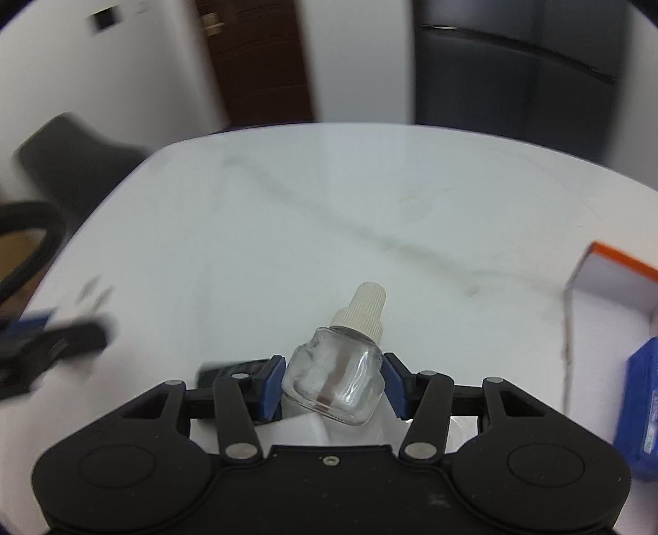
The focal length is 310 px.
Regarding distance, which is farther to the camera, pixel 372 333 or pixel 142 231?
pixel 142 231

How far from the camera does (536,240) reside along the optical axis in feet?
0.70

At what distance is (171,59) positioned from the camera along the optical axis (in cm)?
139.6

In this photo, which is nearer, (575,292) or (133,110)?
(575,292)

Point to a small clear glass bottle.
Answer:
(335, 381)

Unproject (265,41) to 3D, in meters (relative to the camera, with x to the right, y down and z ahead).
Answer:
(-0.424, -1.615, 1.484)

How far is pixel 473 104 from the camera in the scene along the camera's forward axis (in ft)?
2.89

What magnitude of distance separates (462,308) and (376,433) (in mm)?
95

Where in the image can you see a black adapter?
(230, 368)

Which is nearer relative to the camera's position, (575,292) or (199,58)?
(575,292)

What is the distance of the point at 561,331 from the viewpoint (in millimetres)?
163

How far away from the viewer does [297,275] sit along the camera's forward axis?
0.22m

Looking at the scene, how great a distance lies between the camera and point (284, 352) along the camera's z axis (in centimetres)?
18.1

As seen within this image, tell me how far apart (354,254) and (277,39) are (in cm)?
203.7

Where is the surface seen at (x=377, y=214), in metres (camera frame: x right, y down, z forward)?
(0.038, -0.062, 0.246)

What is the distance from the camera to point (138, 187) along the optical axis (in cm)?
34.6

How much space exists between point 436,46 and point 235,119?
5.830ft

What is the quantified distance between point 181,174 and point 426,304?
1.091ft

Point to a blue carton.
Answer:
(641, 407)

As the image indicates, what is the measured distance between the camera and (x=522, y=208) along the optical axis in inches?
9.29

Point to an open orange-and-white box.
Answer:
(612, 280)
